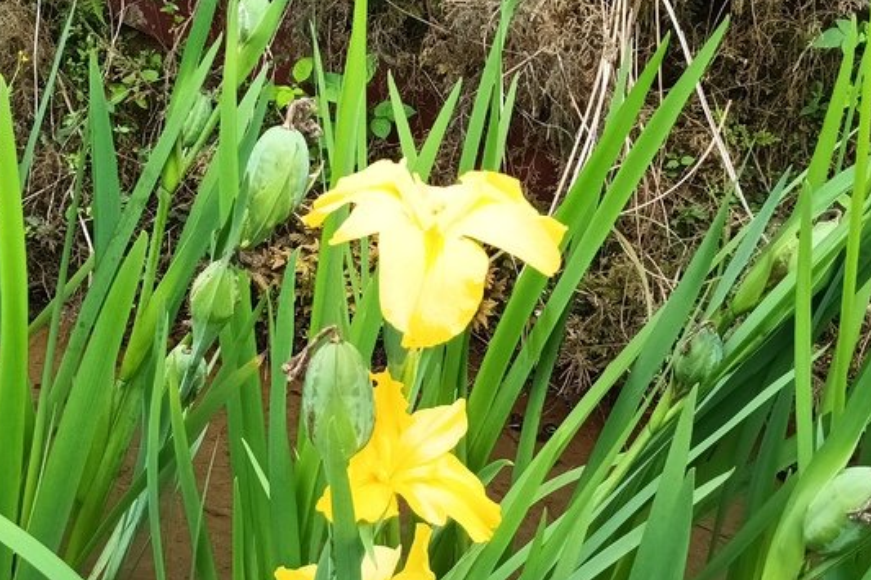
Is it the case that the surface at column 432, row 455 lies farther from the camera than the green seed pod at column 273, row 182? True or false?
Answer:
False
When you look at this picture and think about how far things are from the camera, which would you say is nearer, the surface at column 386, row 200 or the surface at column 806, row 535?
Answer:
The surface at column 806, row 535
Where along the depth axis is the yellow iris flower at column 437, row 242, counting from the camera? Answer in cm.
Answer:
45.3 cm
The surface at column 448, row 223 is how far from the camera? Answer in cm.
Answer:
46.0 cm
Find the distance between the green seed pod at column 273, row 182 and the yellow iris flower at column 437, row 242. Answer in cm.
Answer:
9.3 cm
